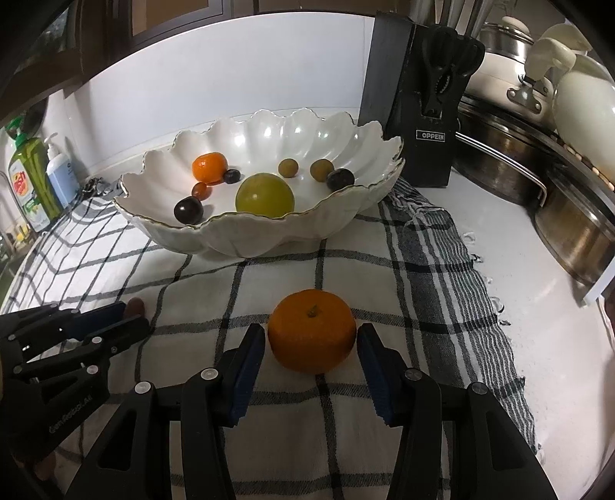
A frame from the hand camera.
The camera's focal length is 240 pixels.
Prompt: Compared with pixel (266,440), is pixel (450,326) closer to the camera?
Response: no

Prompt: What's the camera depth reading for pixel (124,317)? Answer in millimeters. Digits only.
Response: 134

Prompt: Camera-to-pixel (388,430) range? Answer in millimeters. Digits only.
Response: 97

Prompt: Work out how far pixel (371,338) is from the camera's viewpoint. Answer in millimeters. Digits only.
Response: 100

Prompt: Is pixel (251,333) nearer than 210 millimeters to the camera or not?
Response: yes

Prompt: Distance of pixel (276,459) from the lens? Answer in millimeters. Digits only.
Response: 89

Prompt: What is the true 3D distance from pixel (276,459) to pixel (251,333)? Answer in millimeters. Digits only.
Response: 69

